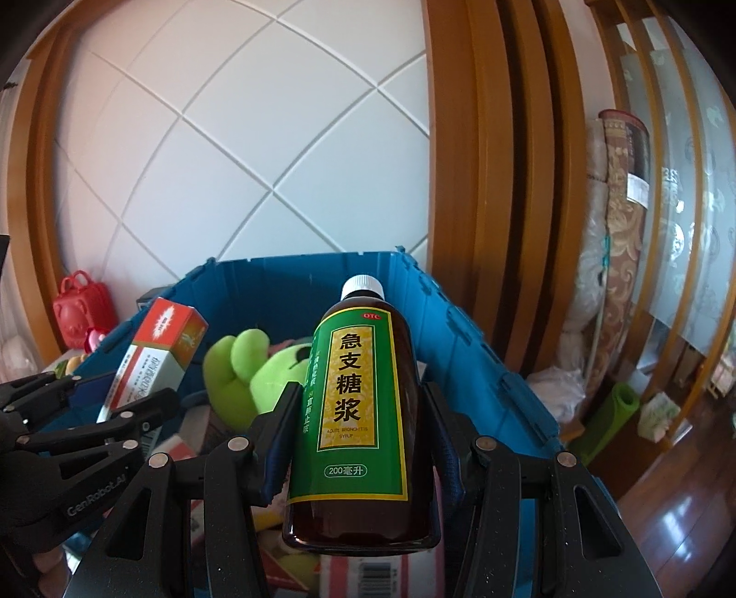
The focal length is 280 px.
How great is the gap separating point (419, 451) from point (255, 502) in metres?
0.05

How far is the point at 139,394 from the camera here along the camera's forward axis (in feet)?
0.39

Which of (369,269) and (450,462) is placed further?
(369,269)

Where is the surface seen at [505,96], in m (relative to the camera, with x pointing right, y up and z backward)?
(0.346, 0.528, -0.472)

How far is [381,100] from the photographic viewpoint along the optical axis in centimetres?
60.1

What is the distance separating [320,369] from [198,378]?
38.5 centimetres

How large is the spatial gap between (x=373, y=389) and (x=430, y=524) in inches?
1.99

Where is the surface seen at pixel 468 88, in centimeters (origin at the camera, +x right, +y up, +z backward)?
(26.1, 55.4, -49.8)

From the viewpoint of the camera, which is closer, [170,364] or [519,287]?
[170,364]

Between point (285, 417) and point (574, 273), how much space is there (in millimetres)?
904

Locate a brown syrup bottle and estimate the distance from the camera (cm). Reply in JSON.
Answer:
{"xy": [364, 414], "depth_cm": 8.9}

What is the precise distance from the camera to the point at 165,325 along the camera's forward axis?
143mm

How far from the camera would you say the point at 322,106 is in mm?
601

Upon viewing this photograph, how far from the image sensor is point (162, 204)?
0.67 m

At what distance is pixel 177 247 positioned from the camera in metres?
0.73

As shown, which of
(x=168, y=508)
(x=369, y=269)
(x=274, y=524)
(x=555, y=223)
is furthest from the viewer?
(x=555, y=223)

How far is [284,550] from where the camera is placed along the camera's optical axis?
0.622ft

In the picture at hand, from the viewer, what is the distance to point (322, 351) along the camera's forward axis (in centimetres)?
11.3
